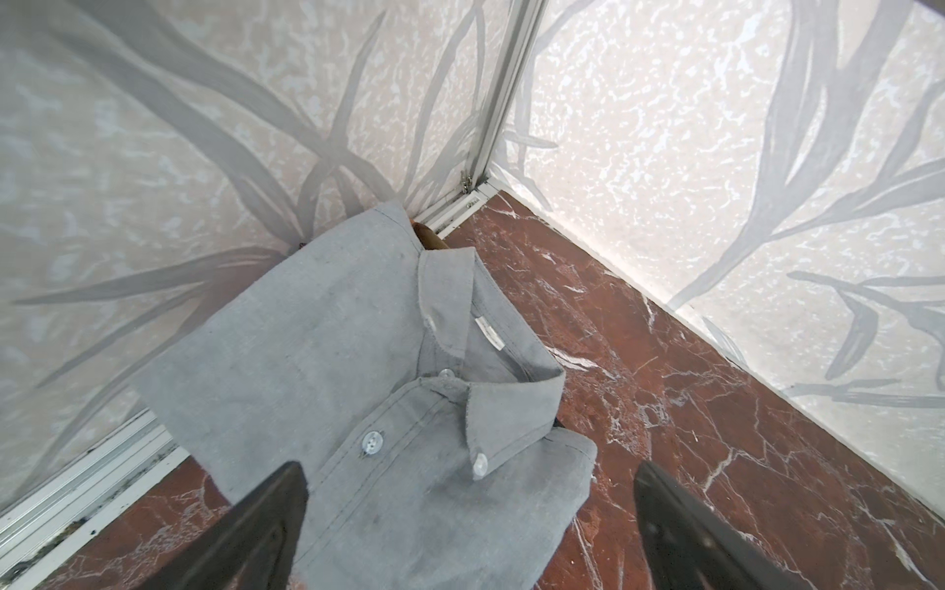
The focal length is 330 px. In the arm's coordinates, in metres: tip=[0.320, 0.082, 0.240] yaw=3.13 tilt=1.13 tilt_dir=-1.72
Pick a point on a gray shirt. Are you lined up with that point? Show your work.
Gray shirt: pixel (358, 389)
Going straight down, the gripper lands at: (404, 523)
Error right in the image: about -0.038 m
Error up in the image: about 0.069 m
Image right, in the arm's axes = (cos(yaw), sin(yaw)) = (cos(3.13), sin(3.13)) = (-1.000, 0.012)
Image up, in the arm's axes = (-sin(yaw), cos(yaw)) = (-0.012, -1.000)
Move = error right * image right + error up * image up = -0.038 * (-1.000, 0.012) + 0.069 * (-0.012, -1.000) = (0.037, -0.069) m
Goal = tip + move = (0.320, 0.082) + (0.037, -0.069) = (0.357, 0.013) m
Length of the move = sqrt(0.037^2 + (-0.069)^2) = 0.078 m
Lined up (within 0.02 m)? 0.078 >= 0.02, so no
